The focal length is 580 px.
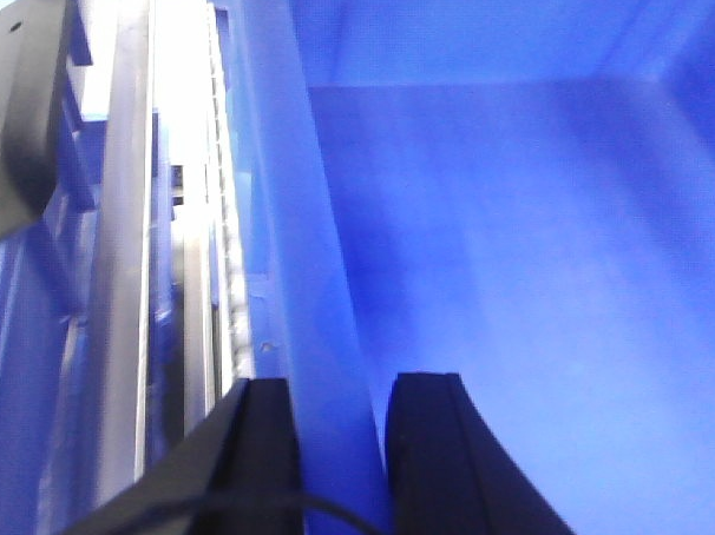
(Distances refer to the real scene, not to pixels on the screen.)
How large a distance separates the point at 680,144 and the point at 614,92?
0.054 metres

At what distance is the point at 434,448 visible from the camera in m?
0.087

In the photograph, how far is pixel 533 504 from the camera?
2.98 inches

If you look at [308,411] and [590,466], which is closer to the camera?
[308,411]

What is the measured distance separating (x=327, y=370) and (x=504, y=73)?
12.69 inches

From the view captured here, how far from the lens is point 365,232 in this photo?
32.6cm

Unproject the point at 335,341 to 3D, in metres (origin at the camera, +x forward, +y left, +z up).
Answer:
(0.121, 0.005, -0.015)

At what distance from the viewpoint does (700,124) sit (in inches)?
15.25

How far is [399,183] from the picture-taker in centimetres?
34.5

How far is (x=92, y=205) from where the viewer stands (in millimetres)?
433

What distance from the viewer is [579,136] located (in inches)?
14.87

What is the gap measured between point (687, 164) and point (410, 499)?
0.376 m

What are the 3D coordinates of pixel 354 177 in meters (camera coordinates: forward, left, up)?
(0.342, 0.002, 0.053)

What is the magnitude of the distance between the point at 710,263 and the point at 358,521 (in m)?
0.331

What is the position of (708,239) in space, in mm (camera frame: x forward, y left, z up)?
(357, -209, 17)

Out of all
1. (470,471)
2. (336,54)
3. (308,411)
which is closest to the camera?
(470,471)

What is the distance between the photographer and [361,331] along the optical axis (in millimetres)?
293

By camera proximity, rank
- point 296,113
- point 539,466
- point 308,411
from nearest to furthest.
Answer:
point 308,411
point 296,113
point 539,466

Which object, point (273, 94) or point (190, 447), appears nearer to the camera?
point (190, 447)

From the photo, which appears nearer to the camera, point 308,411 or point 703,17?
point 308,411

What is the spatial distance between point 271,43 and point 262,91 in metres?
0.022

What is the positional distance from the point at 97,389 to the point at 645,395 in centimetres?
30.5

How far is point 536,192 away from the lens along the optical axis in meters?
0.353
